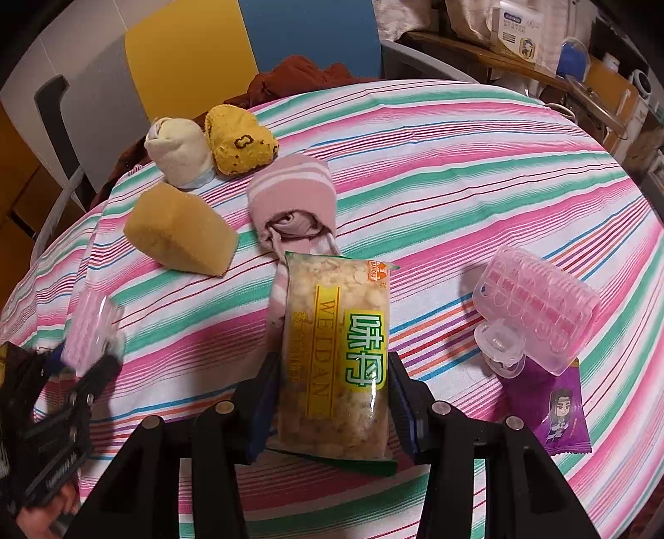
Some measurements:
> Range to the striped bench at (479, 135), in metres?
Roughly 0.212 metres
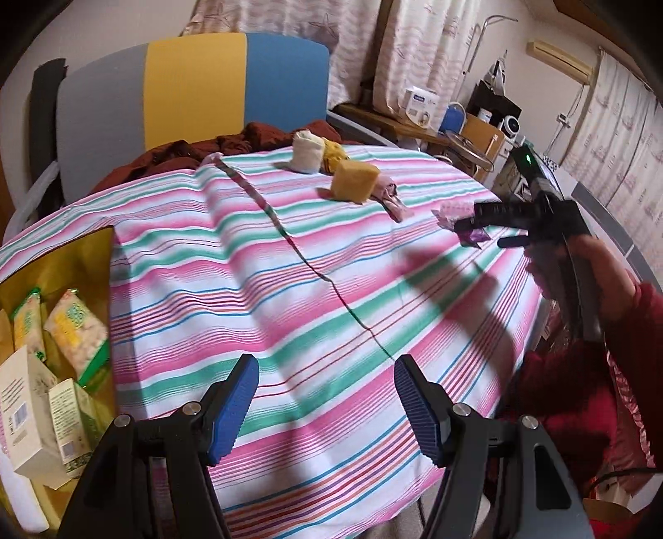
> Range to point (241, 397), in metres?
Roughly 0.092 metres
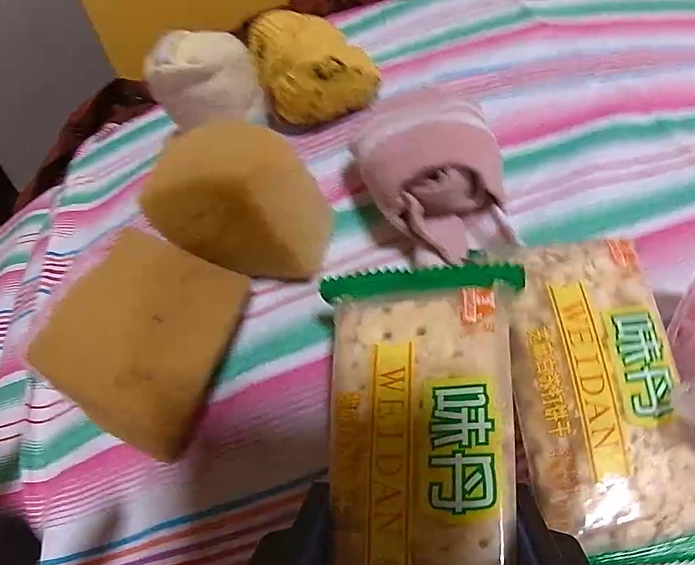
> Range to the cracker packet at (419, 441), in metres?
Roughly 0.099 metres
